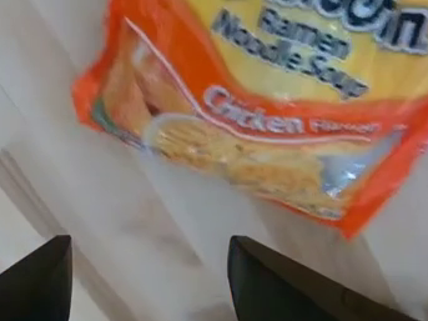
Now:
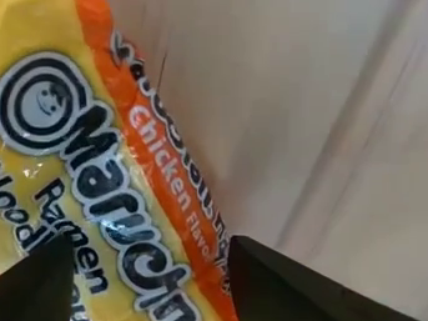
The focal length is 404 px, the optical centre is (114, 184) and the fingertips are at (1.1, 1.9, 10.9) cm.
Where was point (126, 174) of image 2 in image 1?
out of view
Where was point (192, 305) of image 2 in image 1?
[415, 9]
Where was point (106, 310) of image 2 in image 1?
[358, 60]
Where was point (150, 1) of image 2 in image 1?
out of view
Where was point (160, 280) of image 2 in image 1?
[380, 9]
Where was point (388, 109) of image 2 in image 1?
out of view
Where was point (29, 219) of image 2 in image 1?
[263, 43]
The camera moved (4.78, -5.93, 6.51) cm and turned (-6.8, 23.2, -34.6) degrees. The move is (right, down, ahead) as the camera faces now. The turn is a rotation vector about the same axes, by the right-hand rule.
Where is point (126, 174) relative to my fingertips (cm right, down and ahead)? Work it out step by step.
In image 1: out of view, so can't triangulate
Depth by eye ≈ 9.1 cm
Right of the camera = (x − centre x) × depth ÷ focal length = (126 − 114) × 9.1 ÷ 404 = 0.3 cm
Down from the camera = (y − centre y) × depth ÷ focal length = (174 − 184) × 9.1 ÷ 404 = -0.2 cm
Offset = (right, down, depth) − fingertips = (0.3, -0.2, 9.1) − (1.1, 1.9, 10.9) = (-0.8, -2.1, -1.8) cm
Between the fingers? no
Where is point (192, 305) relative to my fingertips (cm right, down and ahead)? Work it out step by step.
In image 1: (415, 9)
Lens distortion: small
Corrected for the turn = (415, 9) rotated by (6.8, -23.2, 34.6) degrees = (270, 122)
Parallax in y = 122 − 305 = -183 px
Pixels from centre = 122 − 184 = -62 px
Depth = (focal length × move down − pixels from centre × move ahead) ÷ parallax = (404 × (-5.93) − (-62) × 6.51) ÷ (-183) = (-2395.72 − (-403.62)) ÷ (-183) = -1992.1 ÷ (-183) = 10.9 cm
Right of the camera = (x − centre x) × depth ÷ focal length = (192 − 114) × 10.9 ÷ 404 = 2.1 cm
Down from the camera = (y − centre y) × depth ÷ focal length = (305 − 184) × 10.9 ÷ 404 = 3.3 cm
Offset = (right, down, depth) − fingertips = (2.1, 3.3, 10.9) − (1.1, 1.9, 10.9) = (1.0, 1.4, 0.0) cm
Between the fingers? maybe
